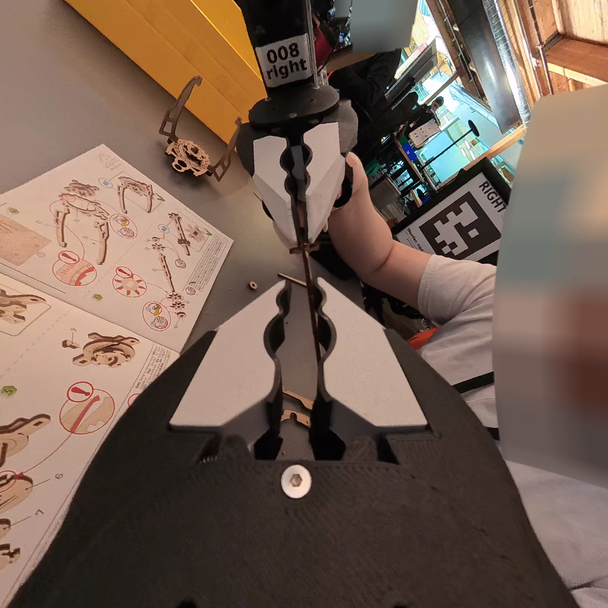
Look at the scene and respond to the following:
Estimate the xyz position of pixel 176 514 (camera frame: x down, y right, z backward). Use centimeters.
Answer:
(3.8, -2.3, -4.6)

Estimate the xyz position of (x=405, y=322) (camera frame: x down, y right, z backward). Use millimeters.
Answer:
(195, 1056, -2646)

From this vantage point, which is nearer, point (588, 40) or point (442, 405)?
point (442, 405)

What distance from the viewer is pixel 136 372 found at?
0.16 meters

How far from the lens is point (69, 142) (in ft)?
0.70

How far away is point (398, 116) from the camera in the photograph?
67.22 inches

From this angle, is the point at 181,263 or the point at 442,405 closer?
the point at 442,405

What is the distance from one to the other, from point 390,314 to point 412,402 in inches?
97.75

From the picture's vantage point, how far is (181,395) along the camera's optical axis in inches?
2.82

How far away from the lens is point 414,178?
4391 mm

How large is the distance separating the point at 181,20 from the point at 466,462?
1.503ft

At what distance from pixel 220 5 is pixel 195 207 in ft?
1.29

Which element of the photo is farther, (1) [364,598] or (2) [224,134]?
(2) [224,134]

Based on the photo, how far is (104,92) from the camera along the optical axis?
266mm

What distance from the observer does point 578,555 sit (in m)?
0.23

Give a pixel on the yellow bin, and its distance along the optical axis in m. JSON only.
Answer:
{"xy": [184, 49], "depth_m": 0.308}

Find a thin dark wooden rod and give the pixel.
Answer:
(312, 315)

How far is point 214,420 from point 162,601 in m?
0.03

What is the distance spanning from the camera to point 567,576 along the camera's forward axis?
228mm
